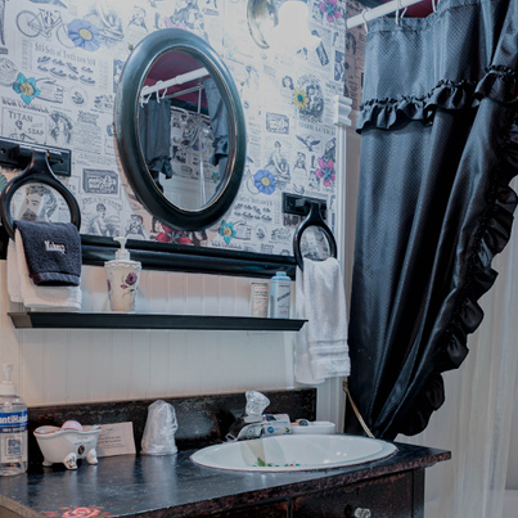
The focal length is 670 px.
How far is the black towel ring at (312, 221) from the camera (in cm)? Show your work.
Edge pixels: (302, 206), (302, 267)
True size ≈ 20.2 cm
Size in pixels = 267 − 206 = 61 px
Distance = focal length × true size ÷ size in pixels = 670 × 20.2 ÷ 61 = 221.9 cm
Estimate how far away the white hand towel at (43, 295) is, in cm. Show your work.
Edge pixels: (7, 244), (79, 310)
True size ≈ 22.2 cm
Size in pixels = √((79 − 7)² + (310 − 244)²) = 98 px
Distance = focal length × true size ÷ size in pixels = 670 × 22.2 ÷ 98 = 151.8 cm
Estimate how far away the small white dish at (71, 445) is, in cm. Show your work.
Edge pixels: (33, 433), (100, 433)
True size ≈ 15.3 cm
Size in pixels = 100 − 33 = 67 px
Distance = focal length × true size ÷ size in pixels = 670 × 15.3 ÷ 67 = 153.0 cm
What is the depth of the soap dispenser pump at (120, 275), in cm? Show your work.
Edge pixels: (122, 237), (122, 312)
True size ≈ 18.8 cm
Size in pixels = 312 − 237 = 75 px
Distance = focal length × true size ÷ size in pixels = 670 × 18.8 ÷ 75 = 167.9 cm
